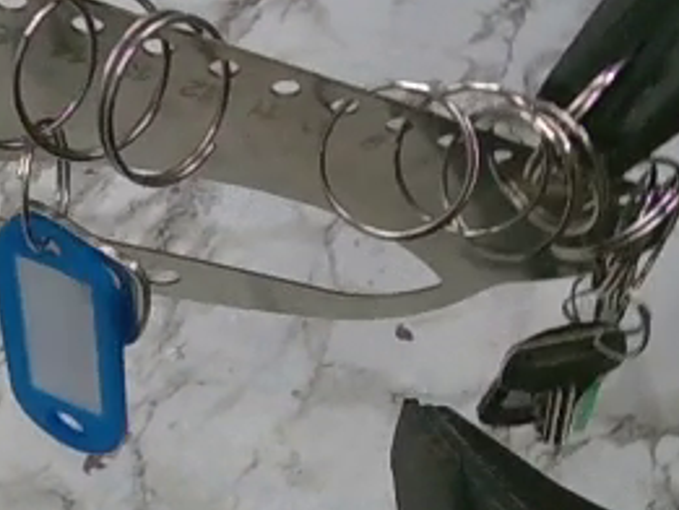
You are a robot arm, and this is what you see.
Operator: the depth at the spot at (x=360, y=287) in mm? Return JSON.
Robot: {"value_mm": 481}
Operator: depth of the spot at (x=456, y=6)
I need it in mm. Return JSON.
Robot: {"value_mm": 619}
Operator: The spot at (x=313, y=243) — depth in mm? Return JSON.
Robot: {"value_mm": 492}
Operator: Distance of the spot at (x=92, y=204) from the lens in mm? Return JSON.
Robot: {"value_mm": 482}
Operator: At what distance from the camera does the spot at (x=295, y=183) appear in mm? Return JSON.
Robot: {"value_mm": 147}
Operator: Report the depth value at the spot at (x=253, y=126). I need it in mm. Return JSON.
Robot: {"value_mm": 142}
